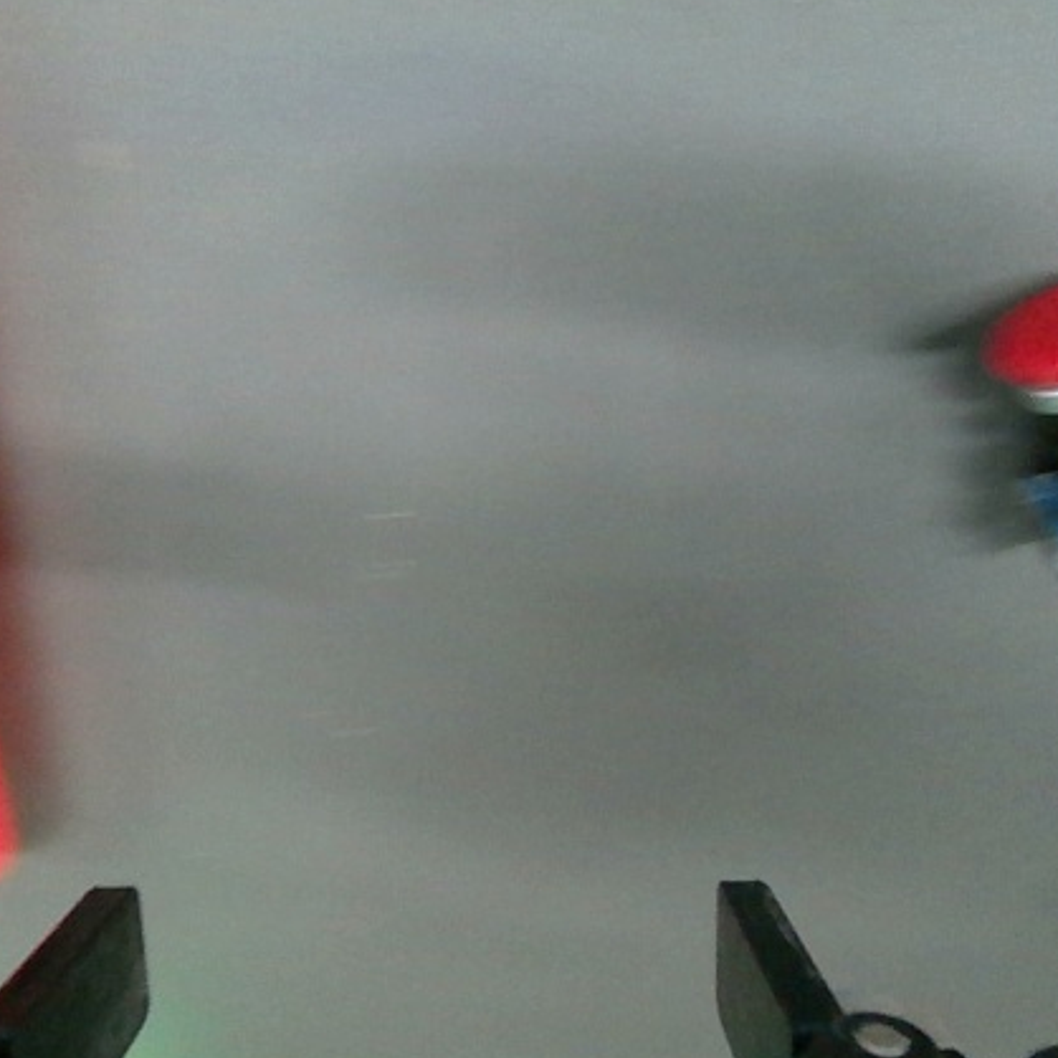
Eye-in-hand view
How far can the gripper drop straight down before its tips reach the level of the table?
0.144 m.
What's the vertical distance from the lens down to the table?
0.250 m.
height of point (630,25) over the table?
0.000 m.
